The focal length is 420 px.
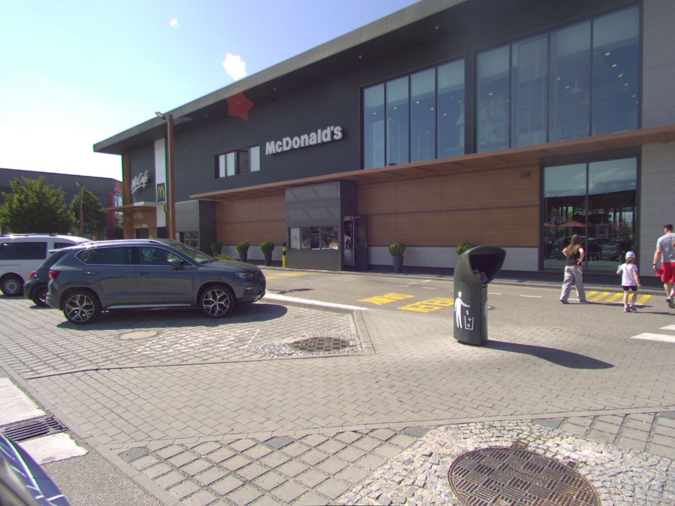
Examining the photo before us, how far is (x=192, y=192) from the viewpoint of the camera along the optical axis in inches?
1128

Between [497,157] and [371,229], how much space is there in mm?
6449

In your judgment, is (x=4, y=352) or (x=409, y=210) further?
(x=409, y=210)

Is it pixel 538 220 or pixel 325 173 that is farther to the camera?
pixel 325 173

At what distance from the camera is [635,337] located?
6057mm

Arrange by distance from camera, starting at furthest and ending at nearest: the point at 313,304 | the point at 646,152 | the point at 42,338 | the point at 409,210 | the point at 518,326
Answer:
the point at 409,210 > the point at 646,152 > the point at 313,304 > the point at 42,338 > the point at 518,326

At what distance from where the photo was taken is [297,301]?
34.9 feet

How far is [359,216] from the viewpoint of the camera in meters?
18.6

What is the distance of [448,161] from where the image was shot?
544 inches

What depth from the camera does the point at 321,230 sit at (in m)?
18.8

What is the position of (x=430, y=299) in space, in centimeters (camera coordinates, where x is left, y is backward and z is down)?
(-246, -1095, 118)

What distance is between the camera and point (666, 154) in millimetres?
11080

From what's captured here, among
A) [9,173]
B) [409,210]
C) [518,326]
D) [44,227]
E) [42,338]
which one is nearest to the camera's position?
[518,326]

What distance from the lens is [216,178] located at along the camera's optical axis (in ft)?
87.8

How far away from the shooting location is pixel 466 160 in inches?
529

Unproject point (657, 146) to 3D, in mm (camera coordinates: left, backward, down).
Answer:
(-8828, -11236, -2863)

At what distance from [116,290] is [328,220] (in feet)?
35.6

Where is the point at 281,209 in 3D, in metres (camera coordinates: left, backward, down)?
(2.95, -22.27, -2.21)

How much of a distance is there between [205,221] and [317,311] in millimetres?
18891

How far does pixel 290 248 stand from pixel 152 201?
17475 mm

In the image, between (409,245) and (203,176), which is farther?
(203,176)

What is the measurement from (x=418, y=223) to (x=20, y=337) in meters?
12.8

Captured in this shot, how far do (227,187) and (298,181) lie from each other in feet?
27.6
